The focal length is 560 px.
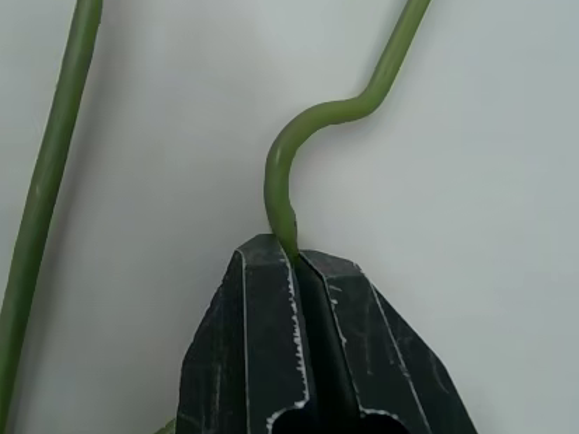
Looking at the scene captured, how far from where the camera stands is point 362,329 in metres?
0.068

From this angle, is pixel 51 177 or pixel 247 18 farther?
pixel 247 18

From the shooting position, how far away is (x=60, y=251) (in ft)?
0.304

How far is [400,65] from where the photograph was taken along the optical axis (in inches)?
4.89

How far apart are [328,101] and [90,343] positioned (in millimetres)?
65

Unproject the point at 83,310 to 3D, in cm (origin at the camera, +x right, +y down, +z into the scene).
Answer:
(-3.5, 1.6, 9.3)

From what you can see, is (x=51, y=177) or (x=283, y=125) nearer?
(x=51, y=177)

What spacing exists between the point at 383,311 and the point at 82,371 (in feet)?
0.172

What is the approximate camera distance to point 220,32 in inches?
4.36

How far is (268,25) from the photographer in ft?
0.377

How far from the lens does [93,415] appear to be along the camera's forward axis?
0.091 metres

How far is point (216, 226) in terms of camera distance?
10.5cm

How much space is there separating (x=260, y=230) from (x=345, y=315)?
4.1cm

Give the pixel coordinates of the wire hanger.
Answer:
[42,240]

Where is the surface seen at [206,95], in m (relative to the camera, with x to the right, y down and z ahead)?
(-0.016, -0.024, 0.108)

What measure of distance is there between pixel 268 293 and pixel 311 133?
47 millimetres

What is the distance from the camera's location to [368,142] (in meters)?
0.119
